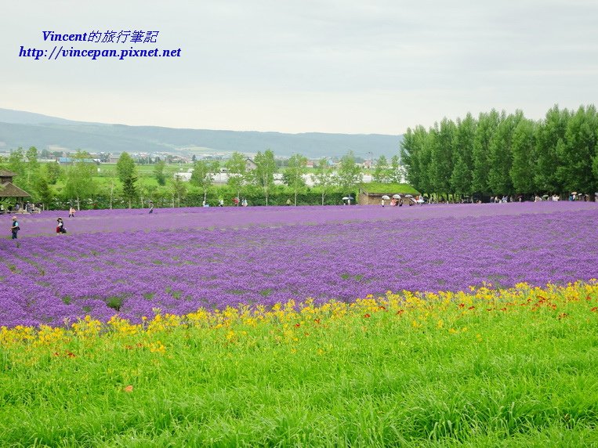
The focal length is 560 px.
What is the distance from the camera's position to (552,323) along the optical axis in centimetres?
992

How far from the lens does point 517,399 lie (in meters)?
6.06

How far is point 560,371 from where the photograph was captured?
7.26 m

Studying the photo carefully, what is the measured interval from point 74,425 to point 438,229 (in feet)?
102

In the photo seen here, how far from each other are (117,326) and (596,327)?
954cm

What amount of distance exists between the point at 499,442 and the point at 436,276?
45.0 ft

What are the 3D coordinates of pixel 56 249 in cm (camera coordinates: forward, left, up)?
(3025, 1308, -137)

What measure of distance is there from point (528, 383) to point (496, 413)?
0.80m

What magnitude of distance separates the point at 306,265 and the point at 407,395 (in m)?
15.5

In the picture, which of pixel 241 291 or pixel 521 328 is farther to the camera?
pixel 241 291

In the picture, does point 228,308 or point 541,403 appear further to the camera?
point 228,308

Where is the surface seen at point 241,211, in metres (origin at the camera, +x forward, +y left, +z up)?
(68.78, 7.11, 1.58)

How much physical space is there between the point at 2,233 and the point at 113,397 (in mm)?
37539

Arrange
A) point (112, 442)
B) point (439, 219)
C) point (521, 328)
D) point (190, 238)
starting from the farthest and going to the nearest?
point (439, 219)
point (190, 238)
point (521, 328)
point (112, 442)

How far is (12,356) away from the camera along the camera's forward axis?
31.3 ft

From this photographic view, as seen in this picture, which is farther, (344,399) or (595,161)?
(595,161)

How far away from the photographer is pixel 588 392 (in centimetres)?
623

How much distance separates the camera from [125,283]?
1905 cm

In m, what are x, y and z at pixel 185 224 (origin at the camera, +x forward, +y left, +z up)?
(44.97, 9.10, -0.03)

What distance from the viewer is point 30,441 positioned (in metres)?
6.04

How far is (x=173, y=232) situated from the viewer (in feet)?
126

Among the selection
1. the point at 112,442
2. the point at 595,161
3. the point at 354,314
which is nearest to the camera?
the point at 112,442

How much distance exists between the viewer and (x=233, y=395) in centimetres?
689
